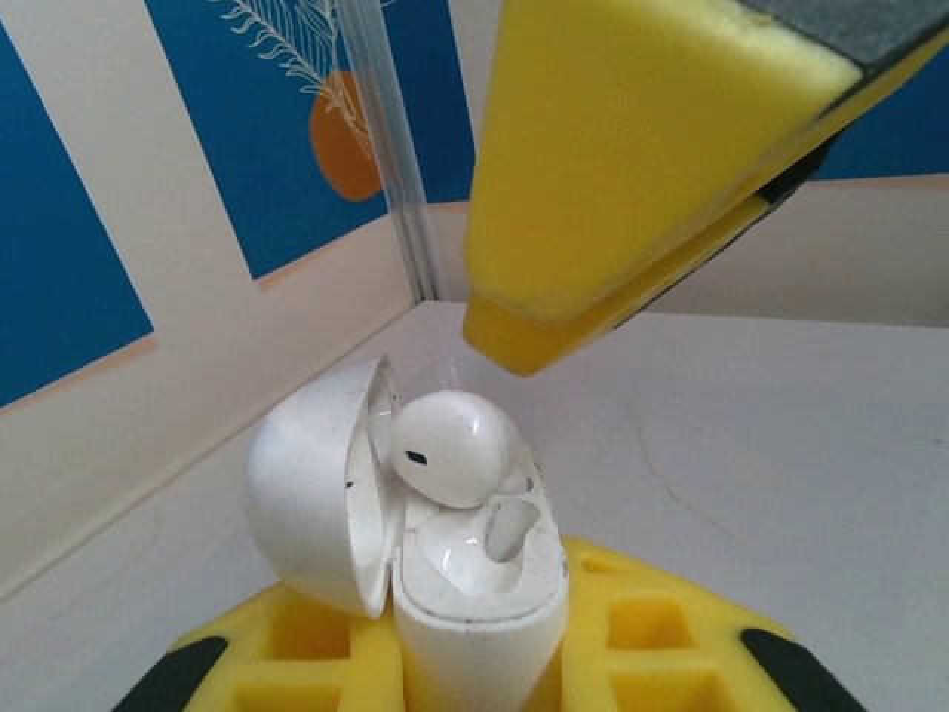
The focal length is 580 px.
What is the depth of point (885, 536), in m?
0.347
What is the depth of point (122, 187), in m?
0.529
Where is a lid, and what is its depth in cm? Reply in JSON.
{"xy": [323, 490], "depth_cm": 5.9}
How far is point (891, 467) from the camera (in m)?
0.394
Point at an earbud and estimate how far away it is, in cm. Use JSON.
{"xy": [455, 444], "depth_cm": 7.1}
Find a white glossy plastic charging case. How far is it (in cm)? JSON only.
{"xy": [479, 574], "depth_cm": 6.5}
